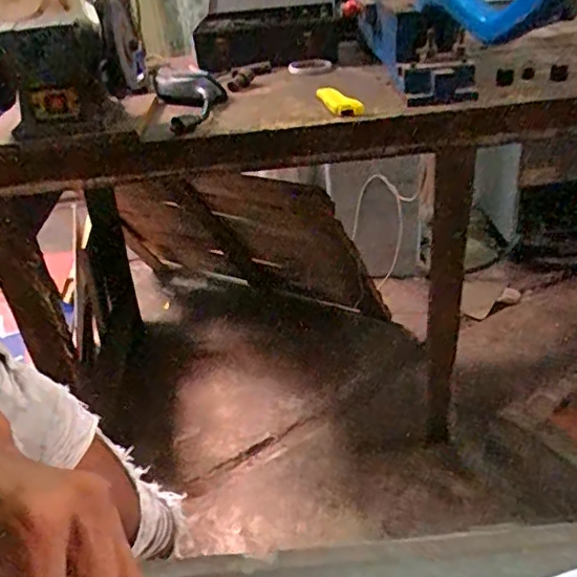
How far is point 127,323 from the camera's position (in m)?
1.632

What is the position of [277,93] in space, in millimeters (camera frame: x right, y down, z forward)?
(-19, -328, 993)

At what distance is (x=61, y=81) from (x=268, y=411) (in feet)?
3.027

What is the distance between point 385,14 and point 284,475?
980 mm

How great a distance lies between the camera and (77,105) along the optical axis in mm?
886

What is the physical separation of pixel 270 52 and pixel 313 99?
0.333 m

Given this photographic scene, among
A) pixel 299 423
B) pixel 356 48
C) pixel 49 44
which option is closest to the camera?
pixel 49 44

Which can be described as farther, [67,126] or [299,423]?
[299,423]

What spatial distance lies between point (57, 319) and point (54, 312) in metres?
0.026

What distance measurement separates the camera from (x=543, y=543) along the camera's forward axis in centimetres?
28.4

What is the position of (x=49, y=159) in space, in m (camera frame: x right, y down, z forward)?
(-0.366, -0.197, 0.905)

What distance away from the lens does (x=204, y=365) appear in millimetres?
1604

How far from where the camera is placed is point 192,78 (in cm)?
103.2

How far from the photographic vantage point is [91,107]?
89.4 cm

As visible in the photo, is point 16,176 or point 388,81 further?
point 388,81

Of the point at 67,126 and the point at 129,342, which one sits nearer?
the point at 67,126

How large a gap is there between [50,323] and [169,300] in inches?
34.71

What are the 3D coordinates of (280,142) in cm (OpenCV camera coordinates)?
(-1.2, -22.9, 92.2)

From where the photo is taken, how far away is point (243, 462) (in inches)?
54.74

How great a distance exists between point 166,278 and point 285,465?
92.0cm

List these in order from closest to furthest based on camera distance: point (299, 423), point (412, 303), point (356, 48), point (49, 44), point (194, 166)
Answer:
point (49, 44) → point (194, 166) → point (356, 48) → point (299, 423) → point (412, 303)

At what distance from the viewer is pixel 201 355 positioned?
167.4 cm

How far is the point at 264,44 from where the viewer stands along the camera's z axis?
1.244 metres
